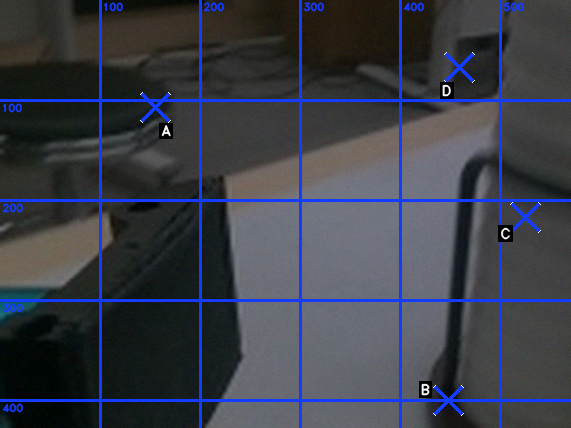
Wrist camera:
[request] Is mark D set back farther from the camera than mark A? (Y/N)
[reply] Y
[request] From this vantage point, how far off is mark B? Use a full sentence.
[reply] Looking through the camera, mark B is about 0.33m away.
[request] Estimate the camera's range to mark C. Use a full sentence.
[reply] Seen from the camera, mark C lies at a depth of 0.27m.
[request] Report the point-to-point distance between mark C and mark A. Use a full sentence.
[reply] Taking depth into account, mark C and mark A are 1.05m apart.
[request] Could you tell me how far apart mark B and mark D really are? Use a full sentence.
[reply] The straight-line distance between mark B and mark D is 2.32m.
